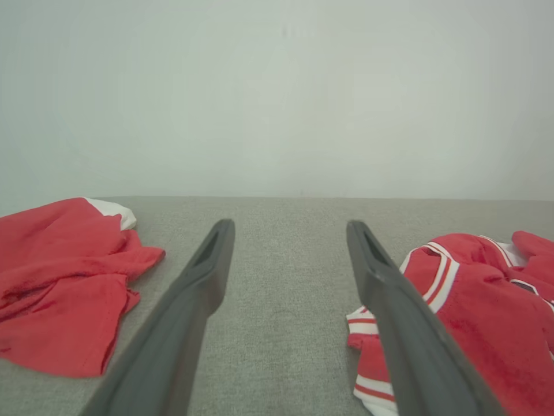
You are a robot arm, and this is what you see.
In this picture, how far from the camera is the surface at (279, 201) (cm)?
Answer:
44.3 centimetres
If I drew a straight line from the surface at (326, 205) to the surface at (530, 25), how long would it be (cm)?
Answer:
59.6 centimetres
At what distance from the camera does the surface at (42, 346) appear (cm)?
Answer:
18.7 centimetres
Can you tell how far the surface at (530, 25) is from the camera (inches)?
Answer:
21.7 inches
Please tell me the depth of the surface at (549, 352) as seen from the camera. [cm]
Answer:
17.4 centimetres
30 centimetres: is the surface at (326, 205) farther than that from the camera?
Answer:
yes
